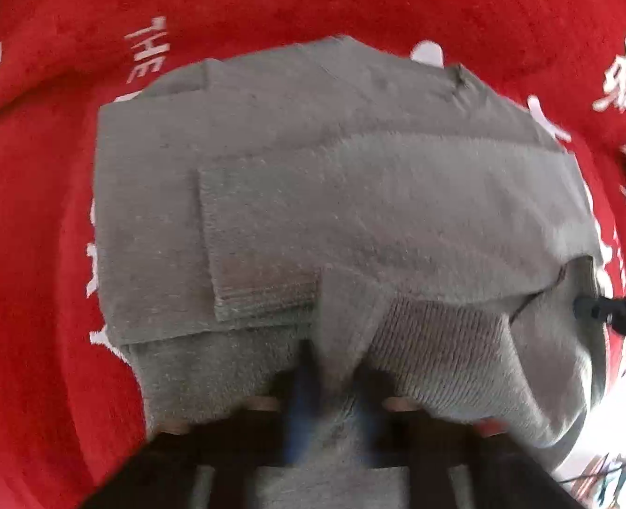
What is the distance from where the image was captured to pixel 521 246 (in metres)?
0.170

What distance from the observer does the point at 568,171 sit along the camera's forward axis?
8.93 inches

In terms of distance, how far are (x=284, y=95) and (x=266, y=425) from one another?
0.175m

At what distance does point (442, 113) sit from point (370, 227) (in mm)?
138

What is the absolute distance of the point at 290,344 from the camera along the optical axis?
136 mm

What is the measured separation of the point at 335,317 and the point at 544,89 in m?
0.414

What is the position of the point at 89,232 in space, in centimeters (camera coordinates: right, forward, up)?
(-14.9, 15.0, 1.7)

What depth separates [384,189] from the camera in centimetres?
15.3

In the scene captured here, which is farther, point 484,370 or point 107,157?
point 107,157

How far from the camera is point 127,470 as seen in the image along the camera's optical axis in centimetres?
4.8

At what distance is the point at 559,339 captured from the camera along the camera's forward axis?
6.58 inches

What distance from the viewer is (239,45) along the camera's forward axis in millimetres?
197

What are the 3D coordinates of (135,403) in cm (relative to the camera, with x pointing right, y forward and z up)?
(-10.7, 13.0, -8.5)

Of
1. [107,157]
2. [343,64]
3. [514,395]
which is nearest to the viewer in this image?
[514,395]

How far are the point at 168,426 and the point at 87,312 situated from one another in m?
0.122

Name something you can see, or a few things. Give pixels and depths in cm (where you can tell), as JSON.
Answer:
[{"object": "grey sweater", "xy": [330, 197], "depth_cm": 14.5}, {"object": "red blanket", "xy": [49, 244]}]

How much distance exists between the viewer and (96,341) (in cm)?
13.5

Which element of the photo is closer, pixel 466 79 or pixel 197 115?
pixel 197 115
